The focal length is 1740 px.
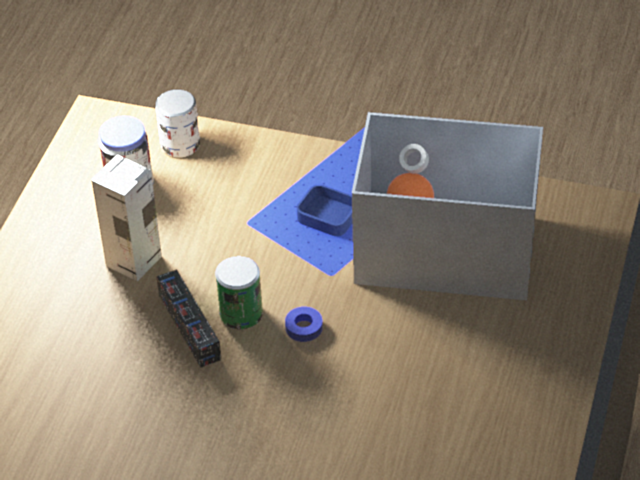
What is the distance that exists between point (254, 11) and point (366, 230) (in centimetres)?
185.0

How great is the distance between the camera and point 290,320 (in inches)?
115.72

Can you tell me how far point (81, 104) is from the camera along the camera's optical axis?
336.9cm

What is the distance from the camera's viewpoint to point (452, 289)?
2.990m

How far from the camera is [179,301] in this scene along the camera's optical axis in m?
2.935

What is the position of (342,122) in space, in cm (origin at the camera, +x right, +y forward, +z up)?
(5.6, 433.4, 29.3)

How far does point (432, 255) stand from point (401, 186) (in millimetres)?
131

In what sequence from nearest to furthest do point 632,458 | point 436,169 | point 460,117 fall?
1. point 436,169
2. point 632,458
3. point 460,117

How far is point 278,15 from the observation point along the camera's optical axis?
4638 mm

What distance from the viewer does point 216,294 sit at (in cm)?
301.2

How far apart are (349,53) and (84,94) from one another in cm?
69.2

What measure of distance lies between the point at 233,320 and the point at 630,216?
746 millimetres

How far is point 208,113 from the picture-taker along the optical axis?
14.344 ft

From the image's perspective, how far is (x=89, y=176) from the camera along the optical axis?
3.227 meters

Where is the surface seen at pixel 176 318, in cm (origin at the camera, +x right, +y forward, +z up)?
(-24.3, 294.1, -13.3)

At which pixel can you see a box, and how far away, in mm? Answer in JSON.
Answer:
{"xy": [189, 318], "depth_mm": 2908}

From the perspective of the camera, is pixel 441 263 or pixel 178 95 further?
pixel 178 95

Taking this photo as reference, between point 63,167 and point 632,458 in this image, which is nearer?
point 63,167
